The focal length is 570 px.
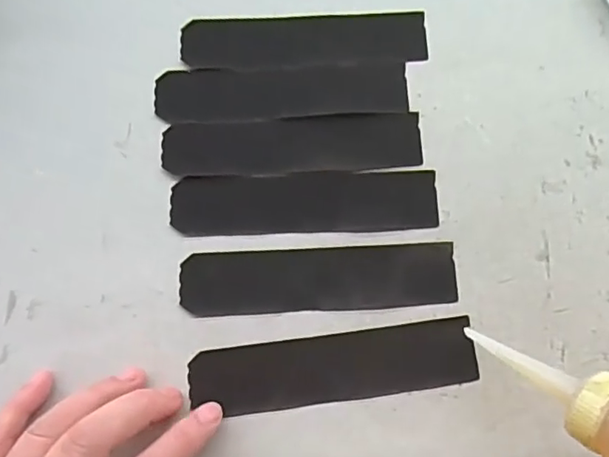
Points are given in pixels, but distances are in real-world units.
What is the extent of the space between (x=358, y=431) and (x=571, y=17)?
26.8cm

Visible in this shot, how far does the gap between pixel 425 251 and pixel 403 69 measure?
0.108 meters

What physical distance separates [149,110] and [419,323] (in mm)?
186

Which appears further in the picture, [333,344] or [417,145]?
[417,145]

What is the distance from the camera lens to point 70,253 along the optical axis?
0.296 meters

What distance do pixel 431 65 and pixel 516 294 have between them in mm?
138

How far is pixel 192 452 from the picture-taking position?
253 millimetres

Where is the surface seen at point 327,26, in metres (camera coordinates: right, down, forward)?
(0.014, -0.118, 0.334)

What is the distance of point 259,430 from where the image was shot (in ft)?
0.893

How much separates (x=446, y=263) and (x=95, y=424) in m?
0.183

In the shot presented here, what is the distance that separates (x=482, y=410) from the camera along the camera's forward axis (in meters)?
0.278

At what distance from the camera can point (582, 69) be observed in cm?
33.3

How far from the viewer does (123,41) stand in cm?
33.1

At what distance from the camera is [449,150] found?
1.035ft

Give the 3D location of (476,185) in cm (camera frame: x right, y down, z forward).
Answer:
(9.4, -2.3, 31.1)

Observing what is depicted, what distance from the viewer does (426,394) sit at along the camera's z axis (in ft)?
0.921

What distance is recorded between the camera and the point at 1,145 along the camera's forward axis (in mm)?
310

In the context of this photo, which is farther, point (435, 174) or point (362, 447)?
point (435, 174)

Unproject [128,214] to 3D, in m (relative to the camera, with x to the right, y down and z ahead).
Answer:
(-0.092, -0.008, 0.301)

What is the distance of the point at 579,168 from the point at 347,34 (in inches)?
5.94
